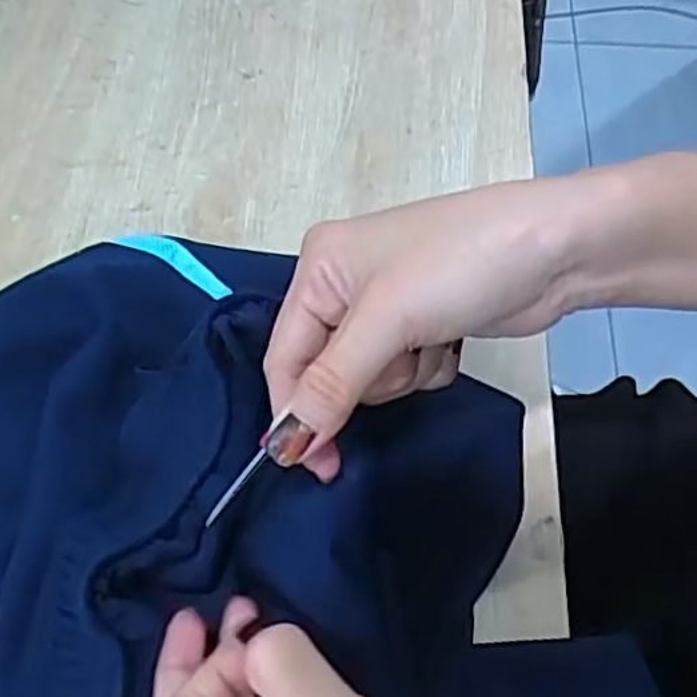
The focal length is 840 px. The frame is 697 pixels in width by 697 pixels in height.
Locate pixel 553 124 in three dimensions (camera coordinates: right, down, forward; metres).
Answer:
(0.364, -0.399, 1.498)

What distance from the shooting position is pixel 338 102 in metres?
0.47

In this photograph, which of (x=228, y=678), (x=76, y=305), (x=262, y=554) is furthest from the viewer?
(x=76, y=305)

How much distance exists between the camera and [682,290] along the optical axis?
303 millimetres

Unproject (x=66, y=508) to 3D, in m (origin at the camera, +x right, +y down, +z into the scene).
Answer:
(-0.112, 0.063, 0.331)

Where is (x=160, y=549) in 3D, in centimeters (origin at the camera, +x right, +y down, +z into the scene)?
(-6.6, 7.0, 29.6)

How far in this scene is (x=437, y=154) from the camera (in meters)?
0.46

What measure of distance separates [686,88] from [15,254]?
144.3 cm

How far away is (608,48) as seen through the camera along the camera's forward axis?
158.4 cm

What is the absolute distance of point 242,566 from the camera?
32.2 cm

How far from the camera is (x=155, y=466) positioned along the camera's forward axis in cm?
32.0

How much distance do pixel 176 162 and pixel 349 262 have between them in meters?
0.21

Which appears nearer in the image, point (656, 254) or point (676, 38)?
point (656, 254)

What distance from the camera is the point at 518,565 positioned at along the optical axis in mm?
361

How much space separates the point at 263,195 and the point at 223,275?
0.06 m

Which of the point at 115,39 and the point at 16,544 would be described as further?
the point at 115,39

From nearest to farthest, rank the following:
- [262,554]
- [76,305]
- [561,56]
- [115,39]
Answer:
[262,554] → [76,305] → [115,39] → [561,56]

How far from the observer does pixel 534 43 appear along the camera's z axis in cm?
77.1

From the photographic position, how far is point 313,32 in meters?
0.50

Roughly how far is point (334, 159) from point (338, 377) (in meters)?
0.22

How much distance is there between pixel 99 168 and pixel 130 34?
102 mm

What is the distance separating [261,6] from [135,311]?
0.798 ft

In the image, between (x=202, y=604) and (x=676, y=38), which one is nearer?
(x=202, y=604)
